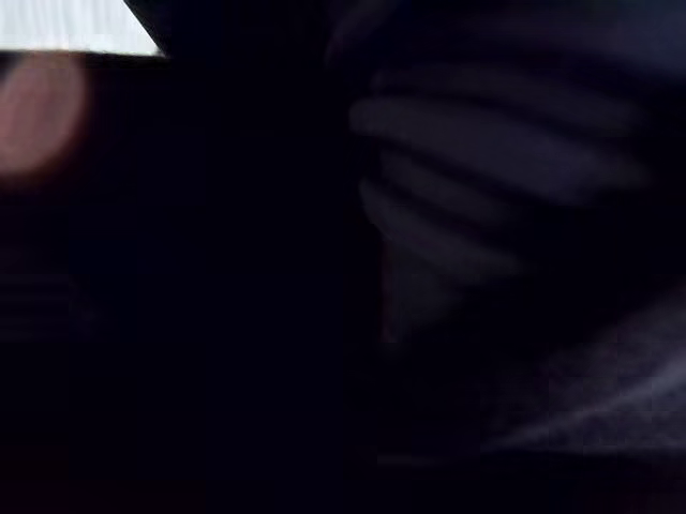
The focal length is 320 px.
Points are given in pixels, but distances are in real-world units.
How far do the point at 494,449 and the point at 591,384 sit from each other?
25 millimetres

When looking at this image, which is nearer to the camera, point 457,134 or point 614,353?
point 614,353

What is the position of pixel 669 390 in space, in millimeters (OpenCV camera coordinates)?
(62, 24, 63)

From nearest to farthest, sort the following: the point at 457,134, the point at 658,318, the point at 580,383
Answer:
the point at 658,318, the point at 580,383, the point at 457,134

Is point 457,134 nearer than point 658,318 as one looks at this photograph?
No

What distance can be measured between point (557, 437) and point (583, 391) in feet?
0.04

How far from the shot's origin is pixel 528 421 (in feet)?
0.23

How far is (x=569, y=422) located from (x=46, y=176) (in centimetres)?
11.1

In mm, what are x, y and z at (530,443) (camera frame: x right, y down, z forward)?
(38, 38, 70)

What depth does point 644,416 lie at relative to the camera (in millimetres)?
66

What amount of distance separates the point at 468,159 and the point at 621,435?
0.237ft

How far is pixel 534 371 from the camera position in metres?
0.07

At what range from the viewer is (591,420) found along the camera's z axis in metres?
0.07

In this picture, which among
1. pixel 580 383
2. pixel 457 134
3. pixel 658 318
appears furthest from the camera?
pixel 457 134

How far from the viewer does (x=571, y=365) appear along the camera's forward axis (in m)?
0.06

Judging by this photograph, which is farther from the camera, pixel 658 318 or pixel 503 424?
pixel 503 424

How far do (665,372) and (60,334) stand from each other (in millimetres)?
105

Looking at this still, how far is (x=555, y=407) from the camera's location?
0.07 meters

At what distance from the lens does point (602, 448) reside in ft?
0.22

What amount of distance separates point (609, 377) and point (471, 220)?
0.05 metres

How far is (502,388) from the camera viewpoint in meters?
0.07

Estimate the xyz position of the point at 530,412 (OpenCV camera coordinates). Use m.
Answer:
(0.039, 0.031, 0.070)

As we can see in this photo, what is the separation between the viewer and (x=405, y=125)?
3.88 inches
